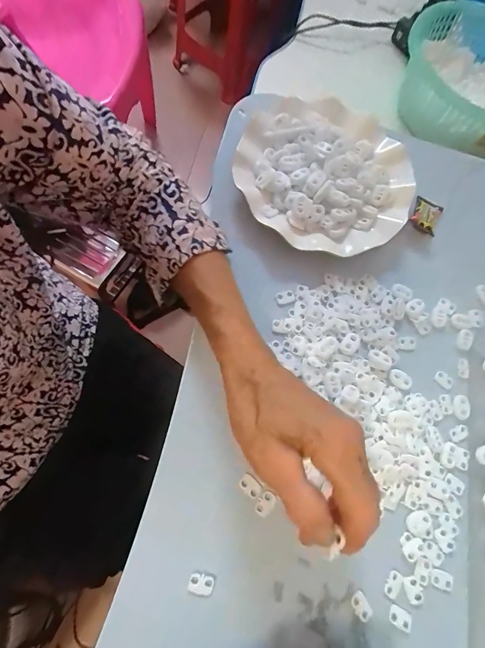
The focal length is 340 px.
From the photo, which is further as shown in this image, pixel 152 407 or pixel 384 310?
pixel 152 407

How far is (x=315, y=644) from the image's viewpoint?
244mm

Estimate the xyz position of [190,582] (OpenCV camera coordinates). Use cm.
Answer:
(-3.8, 18.7, 24.7)

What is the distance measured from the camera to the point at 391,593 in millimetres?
262

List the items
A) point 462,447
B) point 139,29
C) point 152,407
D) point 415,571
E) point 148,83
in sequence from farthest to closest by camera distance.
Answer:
point 148,83
point 139,29
point 152,407
point 462,447
point 415,571

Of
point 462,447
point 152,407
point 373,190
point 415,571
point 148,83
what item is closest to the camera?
point 415,571

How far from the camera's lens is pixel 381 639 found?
0.250 m

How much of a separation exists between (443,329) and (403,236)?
10.7 centimetres

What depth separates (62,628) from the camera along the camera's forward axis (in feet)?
2.664

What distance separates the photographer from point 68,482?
453mm

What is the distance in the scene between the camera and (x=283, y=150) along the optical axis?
35.4 cm

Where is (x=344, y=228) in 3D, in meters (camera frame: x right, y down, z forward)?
(0.103, -0.096, 0.341)

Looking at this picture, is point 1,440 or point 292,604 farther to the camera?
point 1,440

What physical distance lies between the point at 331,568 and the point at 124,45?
1352 mm

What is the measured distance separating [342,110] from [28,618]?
0.870 meters

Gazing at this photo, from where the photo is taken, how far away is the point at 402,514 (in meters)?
0.282

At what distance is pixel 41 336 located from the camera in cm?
33.2

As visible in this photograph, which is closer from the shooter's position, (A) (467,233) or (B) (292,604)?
(B) (292,604)

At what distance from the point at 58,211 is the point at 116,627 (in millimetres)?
311

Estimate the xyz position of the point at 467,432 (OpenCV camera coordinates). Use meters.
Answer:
(0.204, 0.098, 0.309)

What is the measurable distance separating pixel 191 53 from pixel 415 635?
195.5 cm

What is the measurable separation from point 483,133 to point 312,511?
1.672 feet

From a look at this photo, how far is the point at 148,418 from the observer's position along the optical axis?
49.2cm
